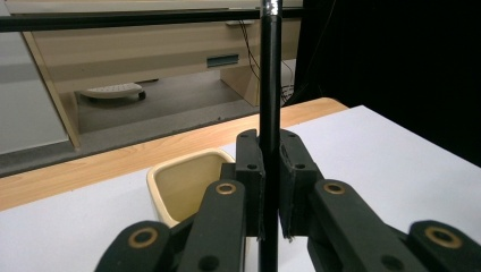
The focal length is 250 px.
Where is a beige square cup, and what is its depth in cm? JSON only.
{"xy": [180, 177], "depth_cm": 24.6}
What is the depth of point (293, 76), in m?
1.980
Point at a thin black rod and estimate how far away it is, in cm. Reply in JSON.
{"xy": [269, 254], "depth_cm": 9.0}
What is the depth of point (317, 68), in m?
1.404
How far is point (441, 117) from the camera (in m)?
0.968
